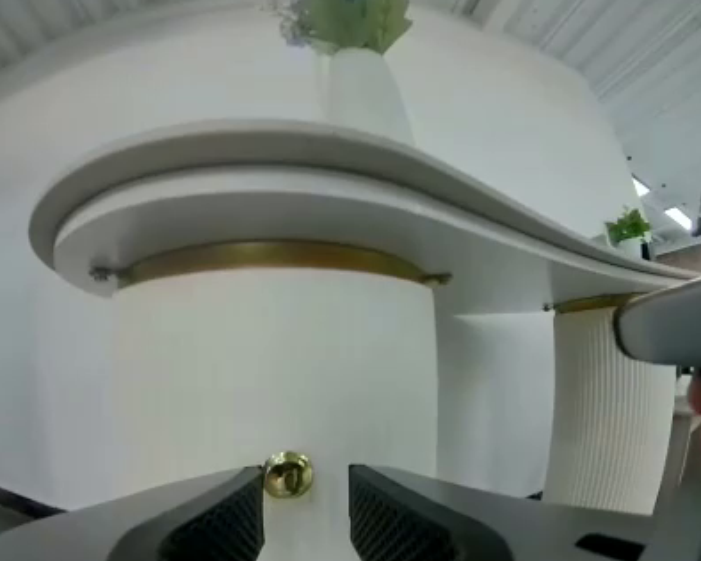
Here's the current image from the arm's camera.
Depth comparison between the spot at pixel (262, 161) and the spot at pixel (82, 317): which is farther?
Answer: the spot at pixel (82, 317)
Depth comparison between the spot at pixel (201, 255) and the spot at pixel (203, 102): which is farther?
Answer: the spot at pixel (203, 102)
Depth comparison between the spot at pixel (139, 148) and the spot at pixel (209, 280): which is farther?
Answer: the spot at pixel (209, 280)
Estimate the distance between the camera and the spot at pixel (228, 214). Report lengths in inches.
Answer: about 5.0 in
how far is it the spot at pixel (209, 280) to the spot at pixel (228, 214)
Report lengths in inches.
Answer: about 1.5 in
